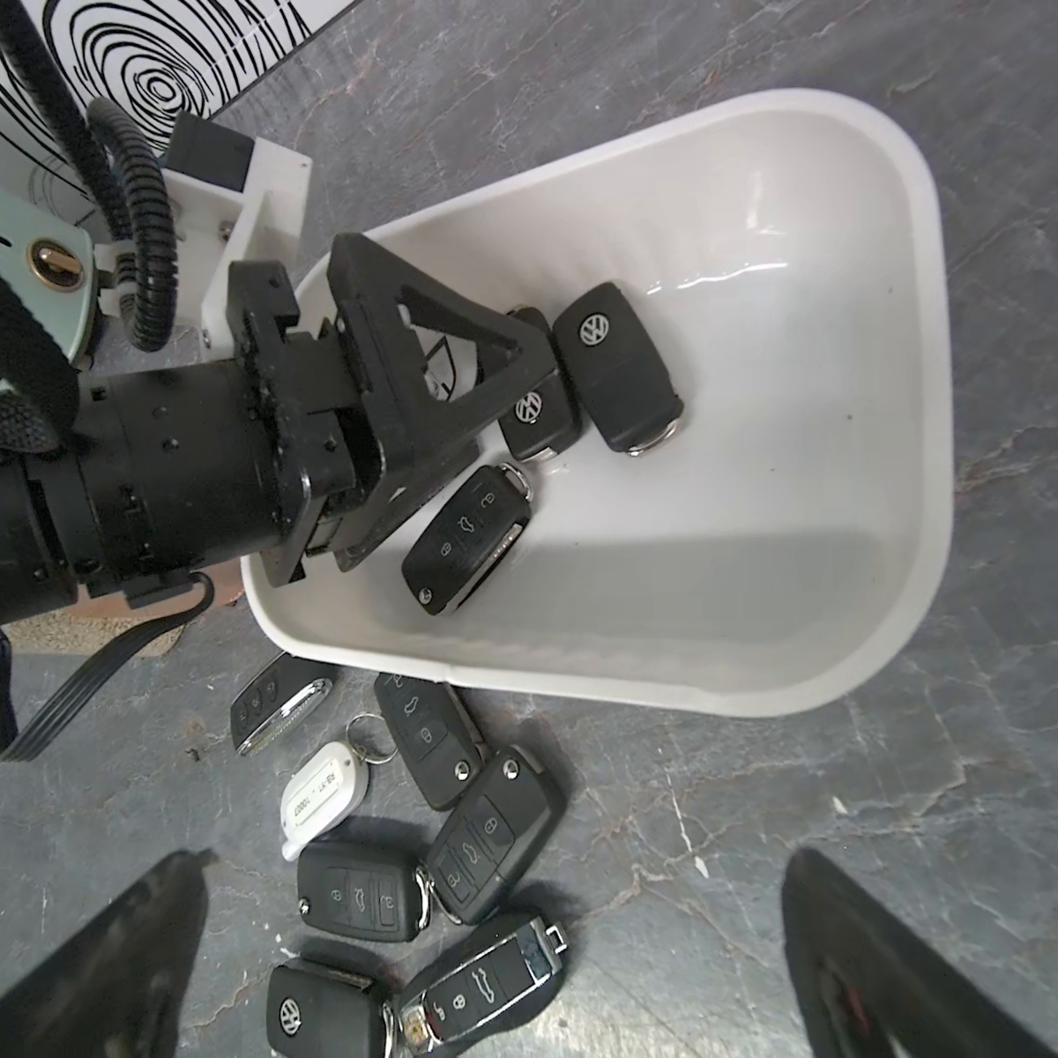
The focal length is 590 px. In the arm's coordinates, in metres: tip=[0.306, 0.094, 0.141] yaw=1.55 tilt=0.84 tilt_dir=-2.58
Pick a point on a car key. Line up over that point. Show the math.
Car key: at (503, 821)
Going straight down, the gripper lands at: (703, 756)
Error right in the image ≈ -0.071 m
Error up in the image ≈ -0.024 m
Image right, in the arm's axes = (cos(yaw), sin(yaw)) = (cos(1.55), sin(1.55)) = (0.021, 1.000)
Image up, in the arm's axes = (-sin(yaw), cos(yaw)) = (-1.000, 0.021)
Move = error right × image right + error up × image up = -0.071 × (0.021, 1.000) + (-0.024) × (-1.000, 0.021) = (0.023, -0.072) m
New position = tip + move = (0.306, 0.094) + (0.023, -0.072) = (0.329, 0.022) m
Length of the move = √(0.023² + (-0.072)²) = 0.076 m
Lined up already (within 0.02 m)? 0.076 ≥ 0.02, so no
